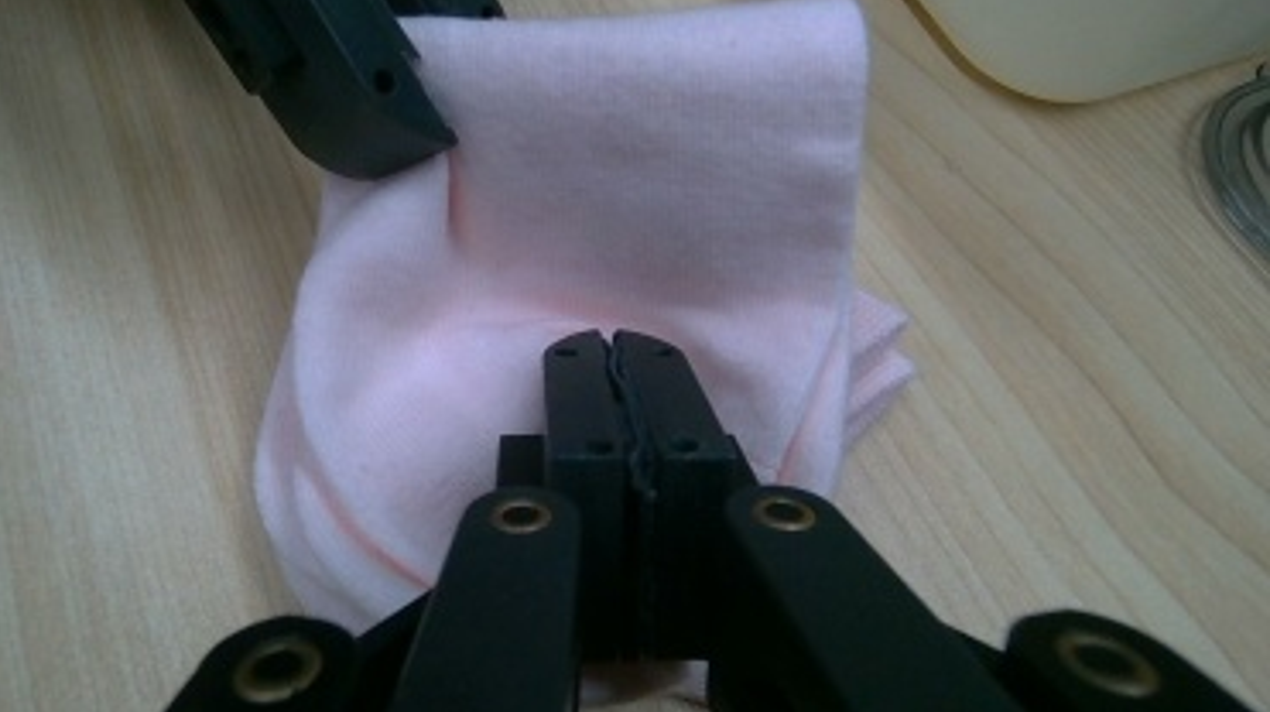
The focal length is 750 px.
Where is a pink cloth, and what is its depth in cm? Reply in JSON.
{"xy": [638, 200], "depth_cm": 8.8}
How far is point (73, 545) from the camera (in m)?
0.103
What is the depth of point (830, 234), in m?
0.087
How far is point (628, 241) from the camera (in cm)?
9.2
